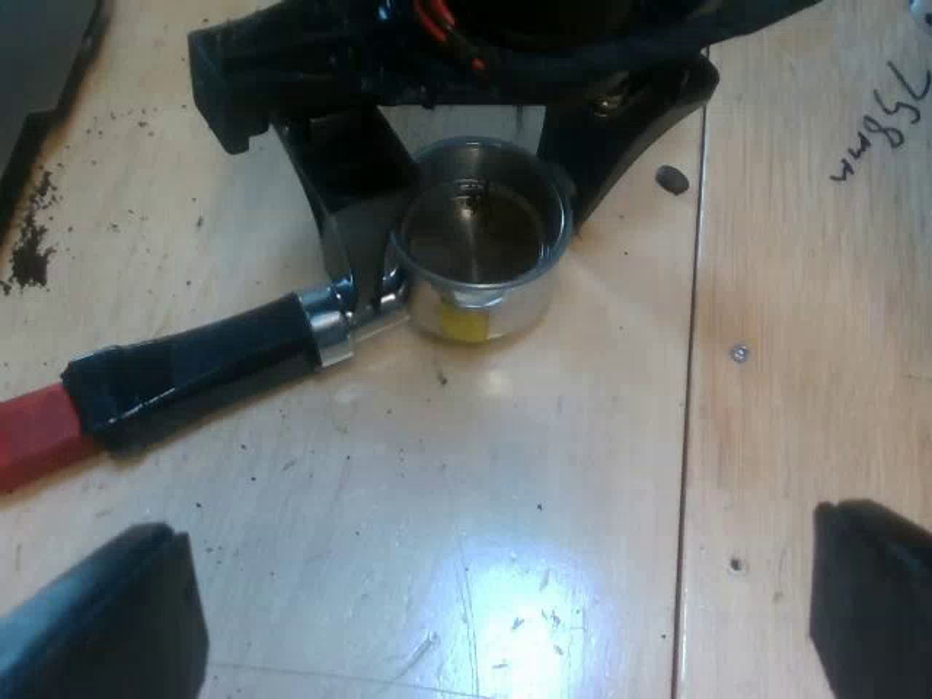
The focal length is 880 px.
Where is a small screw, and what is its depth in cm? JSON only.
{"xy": [739, 353], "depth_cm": 29.9}
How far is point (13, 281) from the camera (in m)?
0.304
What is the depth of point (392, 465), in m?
0.281
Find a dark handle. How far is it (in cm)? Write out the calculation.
Location: (140, 392)
Edges: (78, 415), (308, 327)
Apparent size = √((308 − 78)² + (415 − 327)²) = 246 px
Physical size ≈ 7.0 cm
Depth = focal length × physical size / apparent size = 880 × 7.0 / 246 = 25.0 cm
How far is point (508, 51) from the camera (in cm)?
18.6
